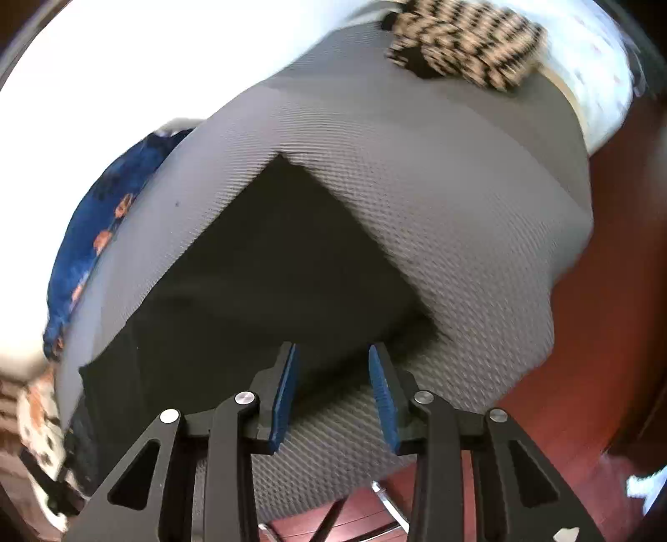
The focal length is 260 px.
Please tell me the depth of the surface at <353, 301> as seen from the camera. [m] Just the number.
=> 0.155
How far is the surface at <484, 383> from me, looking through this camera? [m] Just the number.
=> 0.118
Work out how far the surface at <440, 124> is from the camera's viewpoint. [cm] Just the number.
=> 20.5
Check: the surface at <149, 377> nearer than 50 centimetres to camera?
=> Yes
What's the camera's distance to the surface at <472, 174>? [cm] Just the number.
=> 17.1
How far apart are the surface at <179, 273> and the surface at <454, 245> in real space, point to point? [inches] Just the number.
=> 10.1
